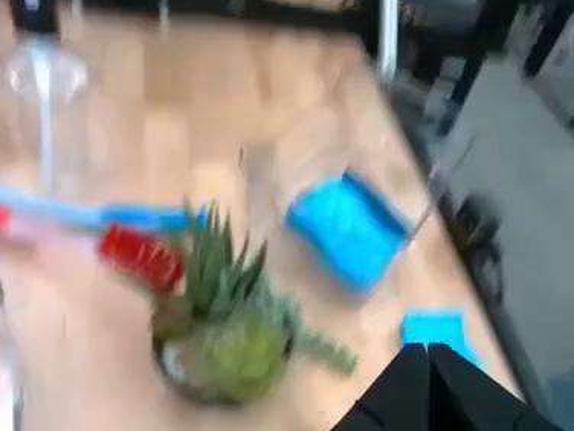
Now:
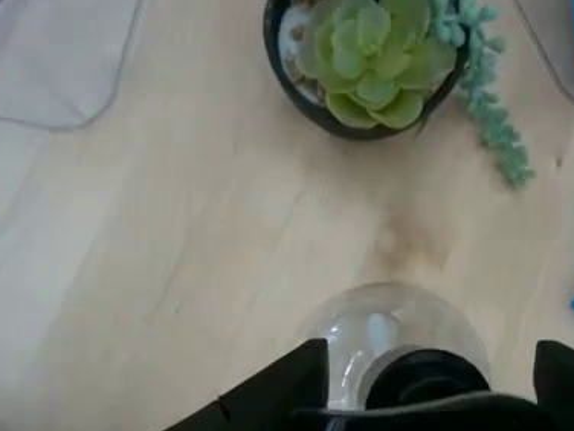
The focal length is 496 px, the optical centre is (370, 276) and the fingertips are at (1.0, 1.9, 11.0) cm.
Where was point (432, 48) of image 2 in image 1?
[273, 329]
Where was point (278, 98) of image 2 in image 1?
[173, 410]
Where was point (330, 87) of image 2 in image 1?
[226, 381]
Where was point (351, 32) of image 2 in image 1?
[224, 344]
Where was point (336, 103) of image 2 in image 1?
[234, 388]
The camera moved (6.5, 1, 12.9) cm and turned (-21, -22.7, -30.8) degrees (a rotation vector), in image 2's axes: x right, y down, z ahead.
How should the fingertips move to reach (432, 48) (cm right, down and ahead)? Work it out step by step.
Same point in image 1: (273, 329)
Lens distortion: small
With the camera's turn undone = (273, 329) rotated by (21, 22.7, 30.8) degrees = (501, 145)
Disparity in y = 145 - 48 = 97 px
Pixels from centre = 145 - 276 = -131 px
Depth = (focal length * move down - pixels from centre * move ahead) / disparity = (496 * 1 - (-131) * 12.9) / 97 = (496 - (-1689.9)) / 97 = 2185.9 / 97 = 22.5 cm
Right of the camera = (x - centre x) * depth / focal length = (432 - 370) * 22.5 / 496 = 2.8 cm
Down from the camera = (y - centre y) * depth / focal length = (48 - 276) * 22.5 / 496 = -10.3 cm
Offset = (right, down, depth) - fingertips = (2.8, -10.3, 22.5) - (1.0, 1.9, 11.0) = (1.8, -12.2, 11.5) cm
Is that point where the fingertips would close? no
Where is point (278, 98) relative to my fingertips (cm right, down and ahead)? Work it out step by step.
Same point in image 1: (173, 410)
Lens distortion: small
With the camera's turn undone = (173, 410) rotated by (21, 22.7, 30.8) degrees = (382, 168)
Disparity in x = 382 - 278 = 104 px
Pixels from centre = 382 - 370 = 12 px
Depth = (focal length * move right - pixels from centre * move ahead) / disparity = (496 * 6.5 - 12 * 12.9) / 104 = (3224 - 154.8) / 104 = 3069.2 / 104 = 29.5 cm
Right of the camera = (x - centre x) * depth / focal length = (278 - 370) * 29.5 / 496 = -5.5 cm
Down from the camera = (y - centre y) * depth / focal length = (98 - 276) * 29.5 / 496 = -10.6 cm
Offset = (right, down, depth) - fingertips = (-5.5, -10.6, 29.5) - (1.0, 1.9, 11.0) = (-6.5, -12.5, 18.5) cm
Is that point where the fingertips would close? no
